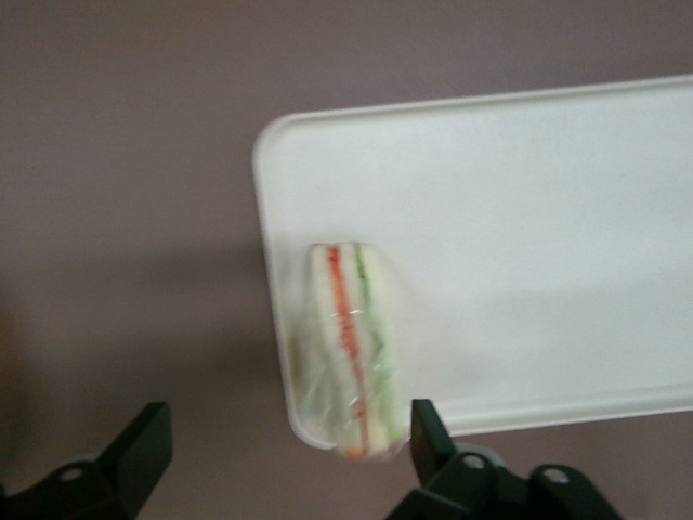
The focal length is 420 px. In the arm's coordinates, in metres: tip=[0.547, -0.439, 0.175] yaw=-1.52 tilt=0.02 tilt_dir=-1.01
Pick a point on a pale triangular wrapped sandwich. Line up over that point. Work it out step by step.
Pale triangular wrapped sandwich: at (354, 345)
Where the gripper would land: (327, 314)
Gap right in the image ≈ 0.017 m
Gap up in the image ≈ -0.016 m
Image right, in the arm's axes = (cos(yaw), sin(yaw)) = (cos(-1.52), sin(-1.52)) = (0.051, -0.999)
Image up, in the arm's axes = (-sin(yaw), cos(yaw)) = (0.999, 0.051)
Move = gap right * image right + gap up * image up = 0.017 * (0.051, -0.999) + (-0.016) * (0.999, 0.051) = (-0.015, -0.018) m
New position = tip + move = (0.547, -0.439) + (-0.015, -0.018) = (0.532, -0.457) m
Distance to move = sqrt((-0.015)^2 + (-0.018)^2) = 0.023 m
Already lined up (within 0.02 m)? 0.023 >= 0.02, so no
